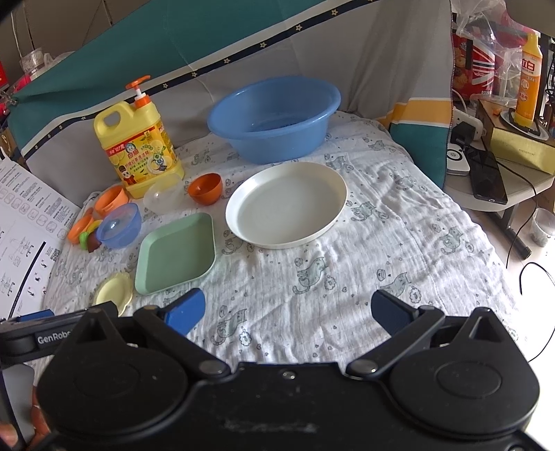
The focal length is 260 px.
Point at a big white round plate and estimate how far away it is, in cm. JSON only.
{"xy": [286, 204], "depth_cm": 40.9}
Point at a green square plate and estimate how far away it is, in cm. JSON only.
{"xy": [175, 252], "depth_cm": 38.8}
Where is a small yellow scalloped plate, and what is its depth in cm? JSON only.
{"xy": [114, 293], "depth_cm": 35.2}
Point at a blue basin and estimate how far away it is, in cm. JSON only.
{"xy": [274, 118], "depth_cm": 60.5}
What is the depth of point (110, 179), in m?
0.649
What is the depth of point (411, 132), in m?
0.486
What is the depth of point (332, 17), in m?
0.428
